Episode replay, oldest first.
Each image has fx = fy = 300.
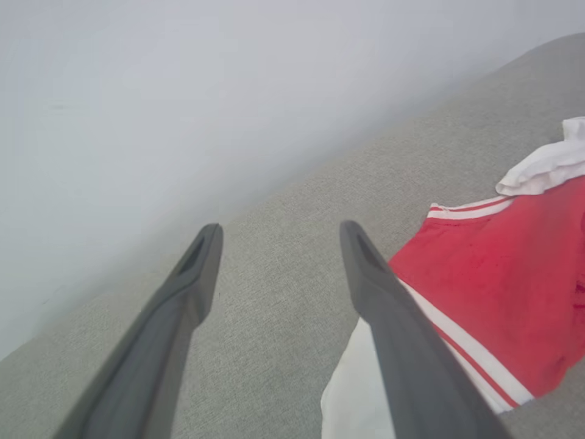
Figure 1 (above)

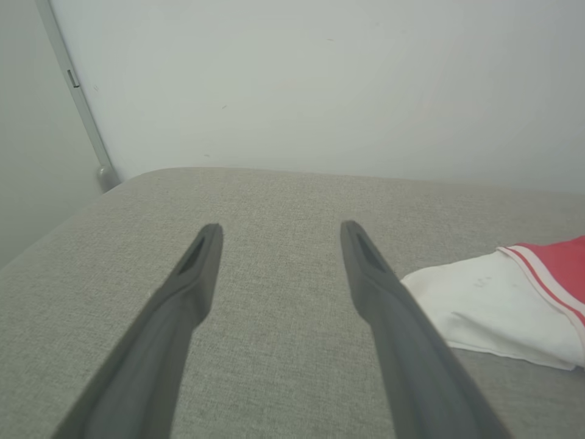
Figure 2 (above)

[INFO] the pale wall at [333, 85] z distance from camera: 0.526 m.
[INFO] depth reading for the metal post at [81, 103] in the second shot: 0.647 m.
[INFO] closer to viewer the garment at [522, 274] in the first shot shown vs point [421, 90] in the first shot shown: The garment at [522, 274] in the first shot shown.
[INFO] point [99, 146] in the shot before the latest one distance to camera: 0.396 m.
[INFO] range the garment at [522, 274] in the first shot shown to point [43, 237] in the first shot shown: 0.580 m.
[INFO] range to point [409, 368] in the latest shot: 0.059 m.
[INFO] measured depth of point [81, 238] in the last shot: 0.322 m.
